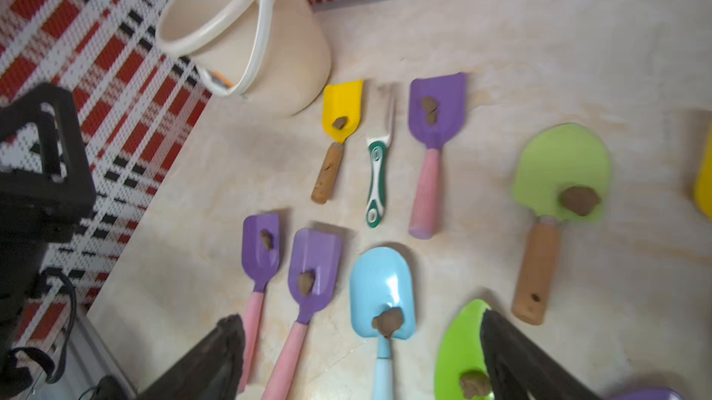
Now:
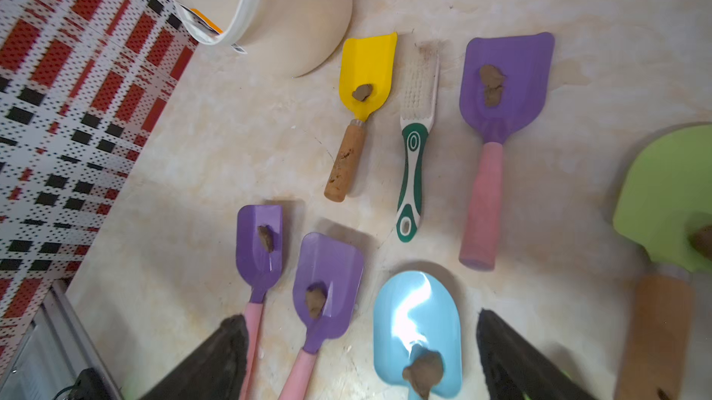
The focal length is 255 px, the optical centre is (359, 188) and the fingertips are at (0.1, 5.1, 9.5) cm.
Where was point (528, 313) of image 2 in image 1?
[462, 268]
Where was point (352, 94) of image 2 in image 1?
[332, 125]
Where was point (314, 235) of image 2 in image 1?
[303, 231]
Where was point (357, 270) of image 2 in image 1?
[337, 254]
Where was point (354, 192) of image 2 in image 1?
[335, 196]
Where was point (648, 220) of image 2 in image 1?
[534, 190]
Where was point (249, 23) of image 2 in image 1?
[254, 78]
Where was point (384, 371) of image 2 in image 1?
[359, 328]
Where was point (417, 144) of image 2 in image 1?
[379, 156]
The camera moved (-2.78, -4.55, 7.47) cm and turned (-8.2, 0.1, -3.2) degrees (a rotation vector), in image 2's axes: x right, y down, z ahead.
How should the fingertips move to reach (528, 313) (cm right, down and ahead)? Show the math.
Same point in image 1: (462, 268)
Lens distortion: small
Corrected for the turn = (462, 268) rotated by (8.2, -0.1, 3.2) degrees = (454, 235)
Parallax in y = 235 - 313 = -78 px
Pixels from centre = 235 - 188 = 47 px
Depth = (focal length * move down - pixels from centre * move ahead) / parallax = (255 * (-4.55) - 47 * 7.47) / (-78) = (-1160.25 - 351.09) / (-78) = -1511.34 / (-78) = 19.4 cm
Right of the camera ≈ 12.9 cm
Down from the camera ≈ 8.9 cm
Offset = (right, down, depth) - fingertips = (12.9, 8.9, 19.4) - (0.1, 5.1, 9.5) = (12.8, 3.8, 9.9) cm
Would the fingertips close on that exact spot? no
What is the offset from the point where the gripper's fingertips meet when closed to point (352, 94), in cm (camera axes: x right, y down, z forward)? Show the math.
Same point in image 1: (332, 125)
Lens distortion: small
Corrected for the turn = (332, 125) rotated by (8.2, -0.1, 3.2) degrees = (335, 83)
Parallax in x = 335 - 352 = -17 px
Pixels from centre = 335 - 359 = -24 px
Depth = (focal length * move right - pixels from centre * move ahead) / parallax = (255 * (-2.78) - (-24) * 7.47) / (-17) = (-708.9 - (-179.28)) / (-17) = -529.62 / (-17) = 31.2 cm
Right of the camera ≈ -0.8 cm
Down from the camera ≈ -10.8 cm
Offset = (right, down, depth) - fingertips = (-0.8, -10.8, 31.2) - (0.1, 5.1, 9.5) = (-0.9, -15.9, 21.7) cm
Would the fingertips close on that exact spot? no
